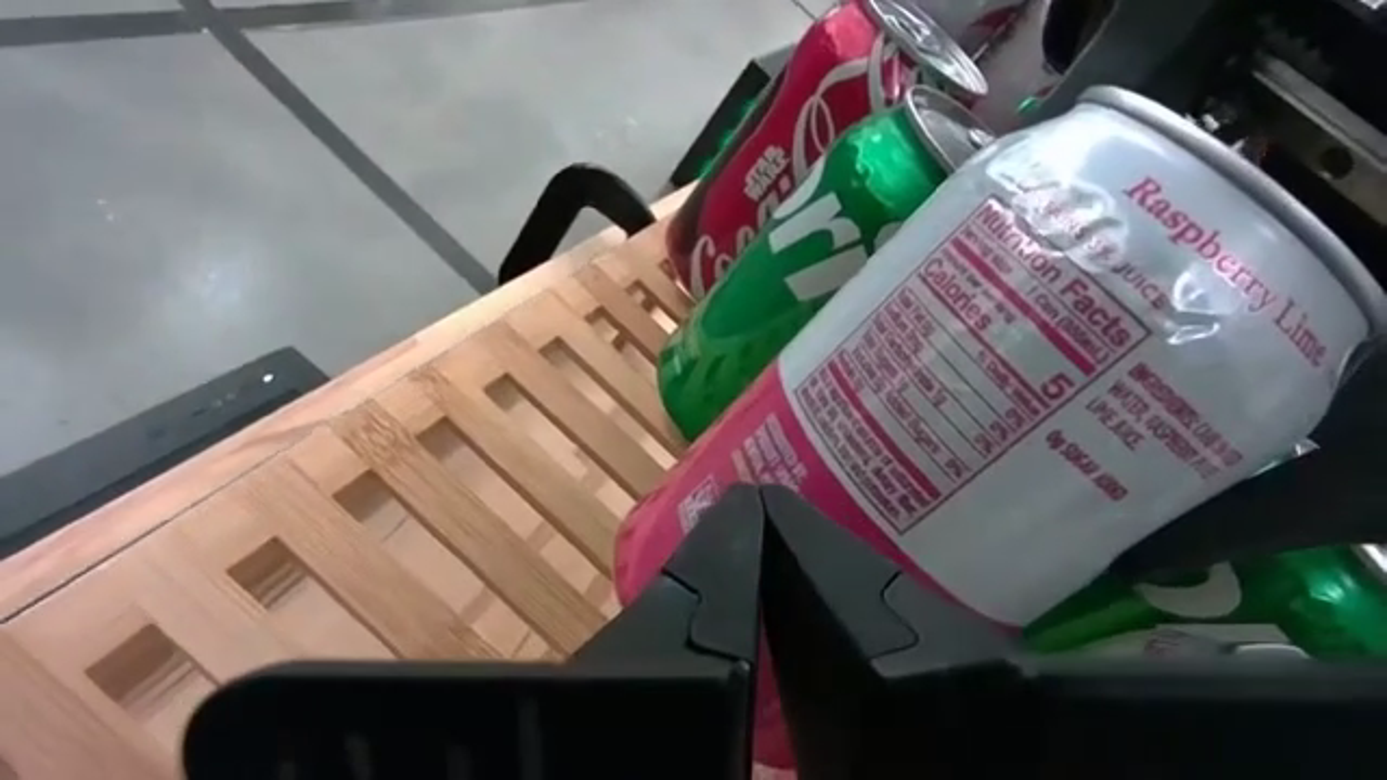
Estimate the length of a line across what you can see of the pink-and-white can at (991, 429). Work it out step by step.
Actual size: about 6.7 cm
Opposite edges: (843, 288), (1119, 551)
Size in pixels = sqrt((1119 - 843)^2 + (551 - 288)^2) = 381 px
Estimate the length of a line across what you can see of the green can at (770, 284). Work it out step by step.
Actual size: about 12.6 cm
Opposite edges: (661, 395), (953, 101)
Size in pixels = sqrt((953 - 661)^2 + (395 - 101)^2) = 414 px
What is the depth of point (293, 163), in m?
1.500
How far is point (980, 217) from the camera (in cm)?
12.2
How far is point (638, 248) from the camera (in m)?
0.288
